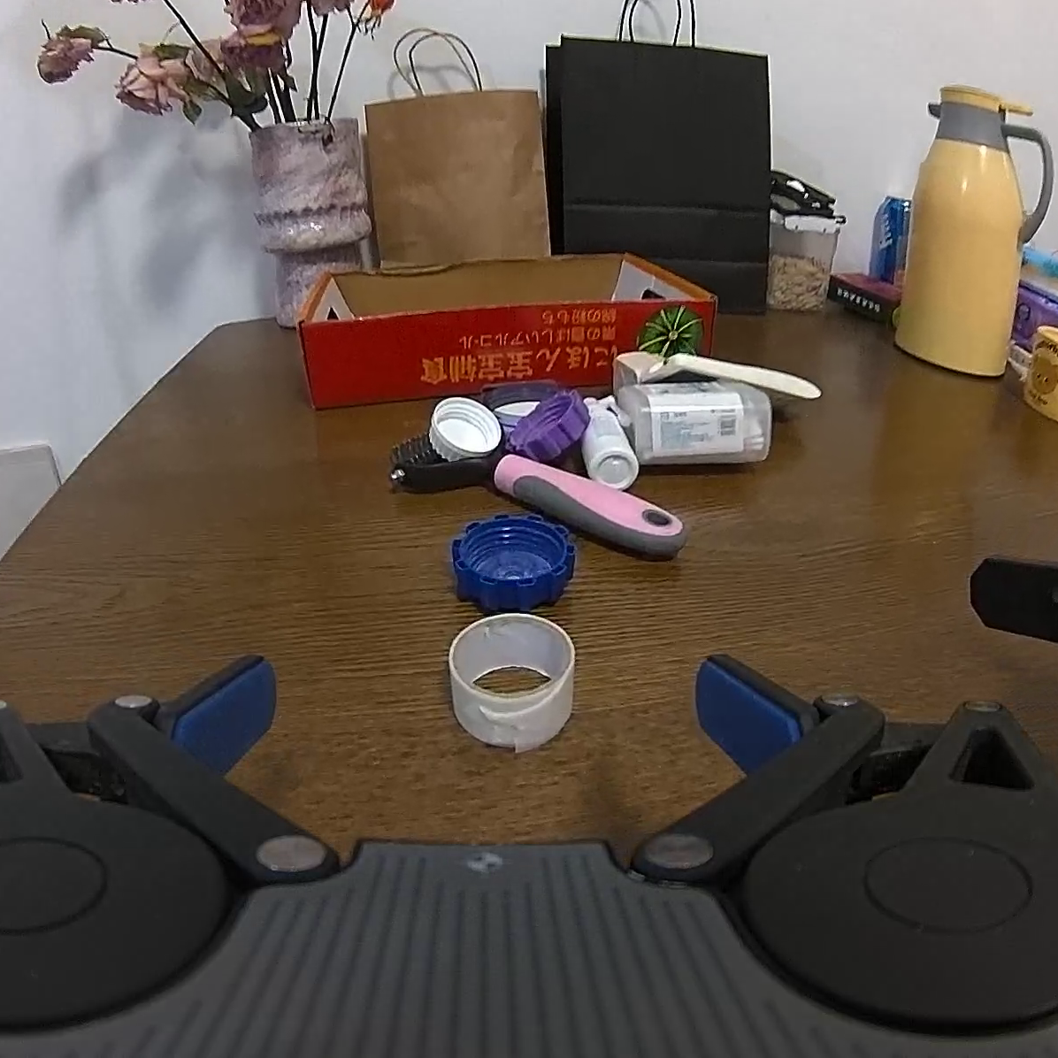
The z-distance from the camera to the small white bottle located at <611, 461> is 35.6 centimetres.
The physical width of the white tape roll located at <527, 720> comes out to 4.0 centimetres.
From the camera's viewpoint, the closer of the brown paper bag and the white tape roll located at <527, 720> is the white tape roll.
